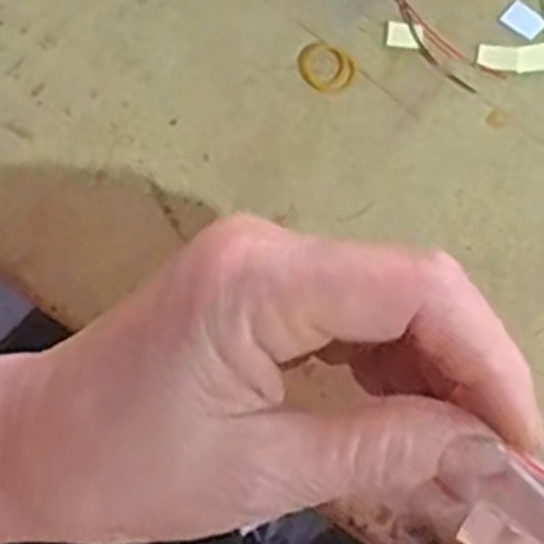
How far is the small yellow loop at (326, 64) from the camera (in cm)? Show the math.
Edge pixels: (297, 67), (356, 67)
Actual size: about 2.1 cm
Size in the image = 356 - 297 = 59 px
Focal length: about 920 px
Depth = focal length * actual size / size in the image = 920 * 2.1 / 59 = 32.7 cm
